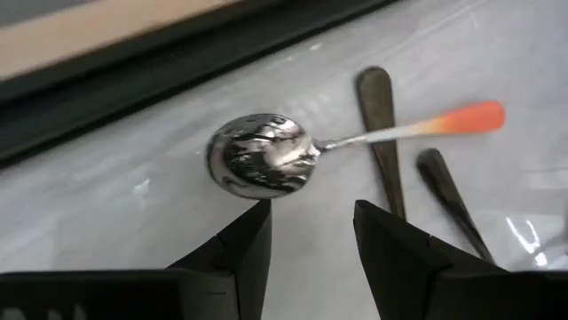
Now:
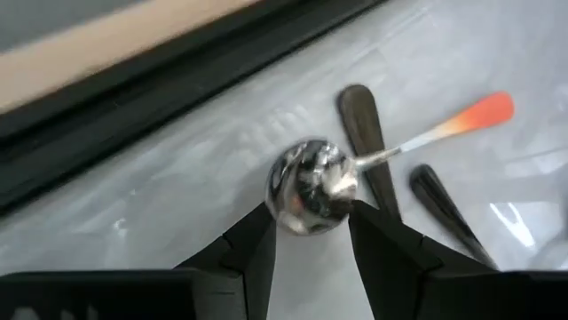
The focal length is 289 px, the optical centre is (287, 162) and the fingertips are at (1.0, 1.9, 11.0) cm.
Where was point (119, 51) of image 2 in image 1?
[172, 14]
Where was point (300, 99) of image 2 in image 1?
[321, 75]
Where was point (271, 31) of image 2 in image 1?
[305, 9]
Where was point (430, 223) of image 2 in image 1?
[433, 204]
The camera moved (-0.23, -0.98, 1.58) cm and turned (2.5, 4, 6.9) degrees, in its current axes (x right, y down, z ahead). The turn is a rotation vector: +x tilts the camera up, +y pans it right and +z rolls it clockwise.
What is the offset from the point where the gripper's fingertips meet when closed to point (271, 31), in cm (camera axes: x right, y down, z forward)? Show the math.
Match in image 1: (305, 9)
Lens distortion: small
Corrected for the turn = (305, 9) rotated by (-2.5, -4, -6.9) degrees = (267, 25)
Parallax in y = 25 − 31 = -6 px, too small to triangulate
Depth by eye ≈ 11.4 cm
Right of the camera = (x − centre x) × depth / focal length = (271 − 287) × 11.4 / 289 = -0.6 cm
Down from the camera = (y − centre y) × depth / focal length = (31 − 162) × 11.4 / 289 = -5.2 cm
Offset = (right, down, depth) − fingertips = (-0.6, -5.2, 11.4) − (1.0, 1.9, 11.0) = (-1.6, -7.1, 0.4) cm
Between the fingers? no
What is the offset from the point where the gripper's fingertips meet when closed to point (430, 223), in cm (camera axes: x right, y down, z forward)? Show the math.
Match in image 1: (433, 204)
Lens distortion: small
Corrected for the turn = (433, 204) rotated by (-2.5, -4, -6.9) degrees = (414, 199)
Parallax in y = 199 − 223 = -24 px
Pixels from centre = 199 − 162 = 37 px
Depth = (focal length × move down − pixels from centre × move ahead) / parallax = (289 × (-0.98) − 37 × 1.58) / (-24) = (-283.22 − 58.46) / (-24) = -341.68 / (-24) = 14.2 cm
Right of the camera = (x − centre x) × depth / focal length = (430 − 287) × 14.2 / 289 = 7.0 cm
Down from the camera = (y − centre y) × depth / focal length = (223 − 162) × 14.2 / 289 = 3.0 cm
Offset = (right, down, depth) − fingertips = (7.0, 3.0, 14.2) − (1.0, 1.9, 11.0) = (6.0, 1.1, 3.2) cm
Between the fingers? no
